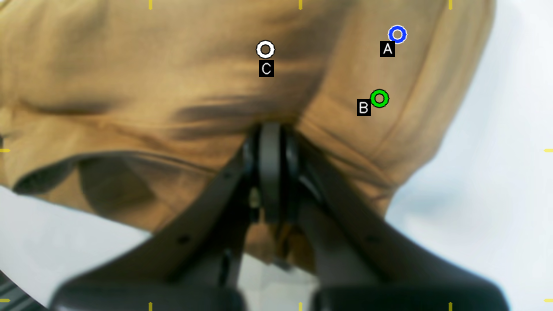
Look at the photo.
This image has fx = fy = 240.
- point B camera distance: 4.0 inches
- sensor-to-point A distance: 3.8 inches
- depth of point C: 4.1 inches
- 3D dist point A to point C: 2.2 inches
